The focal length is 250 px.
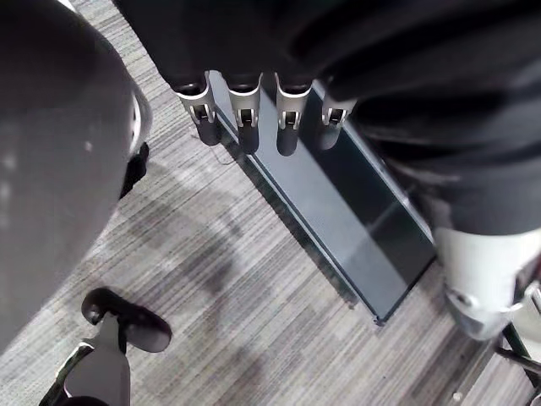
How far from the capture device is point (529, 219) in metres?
0.074

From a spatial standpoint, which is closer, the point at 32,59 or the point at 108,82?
the point at 32,59

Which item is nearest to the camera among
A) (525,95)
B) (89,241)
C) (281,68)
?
(525,95)

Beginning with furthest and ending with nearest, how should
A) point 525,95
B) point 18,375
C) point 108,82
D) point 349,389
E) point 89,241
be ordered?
point 349,389
point 18,375
point 89,241
point 108,82
point 525,95

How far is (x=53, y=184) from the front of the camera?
109 mm

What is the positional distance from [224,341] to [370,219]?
445 millimetres

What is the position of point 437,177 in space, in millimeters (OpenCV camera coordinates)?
(45, -10, 73)

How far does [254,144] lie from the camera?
0.162 meters

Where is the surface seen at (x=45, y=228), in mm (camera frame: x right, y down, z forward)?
(-101, 8, 111)

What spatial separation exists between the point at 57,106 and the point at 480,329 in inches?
8.55

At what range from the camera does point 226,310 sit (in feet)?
2.031

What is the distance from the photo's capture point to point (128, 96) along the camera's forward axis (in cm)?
14.4

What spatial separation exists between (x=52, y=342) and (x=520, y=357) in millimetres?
1278

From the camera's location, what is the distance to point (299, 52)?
0.067 meters

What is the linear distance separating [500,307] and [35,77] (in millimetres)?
204

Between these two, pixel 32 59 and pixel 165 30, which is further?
pixel 32 59

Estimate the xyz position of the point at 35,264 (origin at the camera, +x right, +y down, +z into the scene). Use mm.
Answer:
(-107, 24, 112)

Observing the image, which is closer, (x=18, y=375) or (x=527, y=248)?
(x=527, y=248)

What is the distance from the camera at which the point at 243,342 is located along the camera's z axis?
62.4 cm

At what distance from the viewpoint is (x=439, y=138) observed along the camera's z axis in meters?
0.064

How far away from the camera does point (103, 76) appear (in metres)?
0.123

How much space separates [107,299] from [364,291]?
0.540 metres

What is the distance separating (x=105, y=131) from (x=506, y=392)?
133.7 cm
